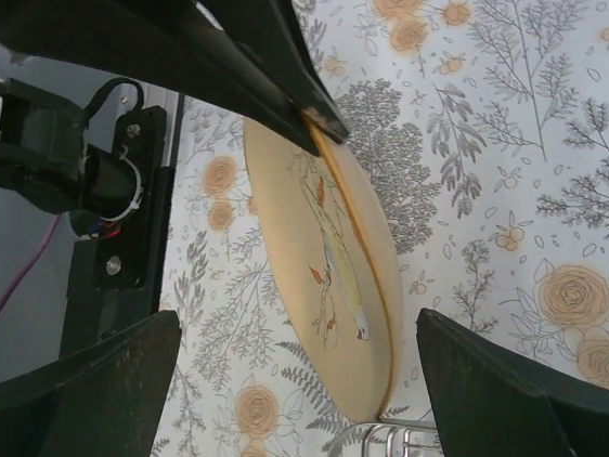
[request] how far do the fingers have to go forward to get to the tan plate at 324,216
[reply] 7.5 cm
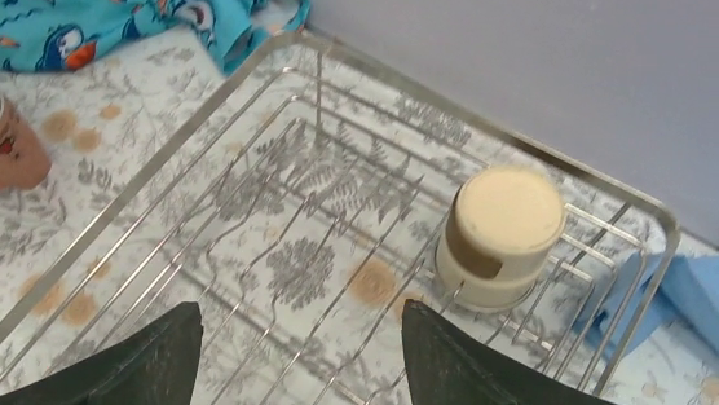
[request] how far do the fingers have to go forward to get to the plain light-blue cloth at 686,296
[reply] 11.3 cm
